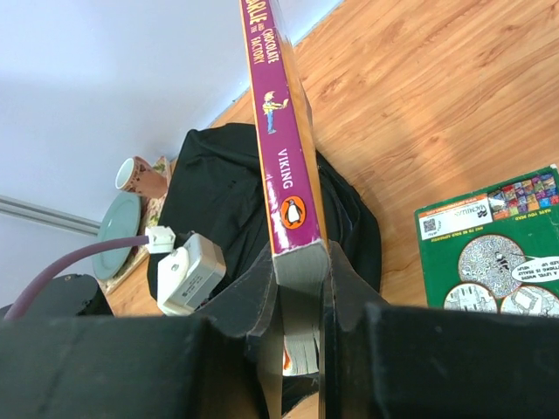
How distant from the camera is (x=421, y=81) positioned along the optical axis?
447 mm

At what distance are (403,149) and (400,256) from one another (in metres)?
0.129

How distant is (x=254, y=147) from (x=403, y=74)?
222mm

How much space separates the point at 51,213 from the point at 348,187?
85.4 cm

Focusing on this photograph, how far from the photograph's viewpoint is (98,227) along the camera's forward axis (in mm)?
1051

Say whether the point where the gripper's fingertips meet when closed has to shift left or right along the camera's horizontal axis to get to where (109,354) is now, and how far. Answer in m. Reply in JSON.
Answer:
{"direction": "left", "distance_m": 0.018}

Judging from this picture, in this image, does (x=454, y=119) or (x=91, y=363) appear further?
(x=454, y=119)

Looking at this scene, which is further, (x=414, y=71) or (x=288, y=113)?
(x=414, y=71)

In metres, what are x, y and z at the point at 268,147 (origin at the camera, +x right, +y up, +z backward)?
(-0.003, 0.017, -0.103)

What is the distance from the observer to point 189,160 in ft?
2.033

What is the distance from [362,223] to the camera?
40.6 centimetres

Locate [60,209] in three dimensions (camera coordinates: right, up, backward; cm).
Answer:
(-55.4, -0.1, -98.0)

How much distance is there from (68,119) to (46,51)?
0.488ft

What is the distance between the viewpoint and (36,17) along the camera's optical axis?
59.2 centimetres

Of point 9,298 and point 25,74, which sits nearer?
point 25,74

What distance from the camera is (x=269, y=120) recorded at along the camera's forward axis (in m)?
0.108

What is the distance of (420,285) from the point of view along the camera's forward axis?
0.371 m

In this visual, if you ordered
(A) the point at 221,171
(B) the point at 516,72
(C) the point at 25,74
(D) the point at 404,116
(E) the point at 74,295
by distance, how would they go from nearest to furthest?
(E) the point at 74,295 → (B) the point at 516,72 → (D) the point at 404,116 → (A) the point at 221,171 → (C) the point at 25,74

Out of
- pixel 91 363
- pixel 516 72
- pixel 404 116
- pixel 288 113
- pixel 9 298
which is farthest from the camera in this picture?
pixel 9 298

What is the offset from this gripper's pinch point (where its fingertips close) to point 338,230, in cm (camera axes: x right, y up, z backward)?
(6.1, -0.6, -25.3)

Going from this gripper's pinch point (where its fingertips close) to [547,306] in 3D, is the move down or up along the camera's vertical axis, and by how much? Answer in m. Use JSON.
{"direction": "down", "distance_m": 0.056}

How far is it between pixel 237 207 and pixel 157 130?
392mm

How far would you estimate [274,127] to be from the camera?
10.6 centimetres

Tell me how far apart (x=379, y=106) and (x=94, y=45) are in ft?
1.599

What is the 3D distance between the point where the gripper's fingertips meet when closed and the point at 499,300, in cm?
23.5

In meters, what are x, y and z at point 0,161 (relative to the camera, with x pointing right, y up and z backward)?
(-0.591, 0.101, -0.823)

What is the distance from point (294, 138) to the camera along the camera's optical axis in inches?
4.02
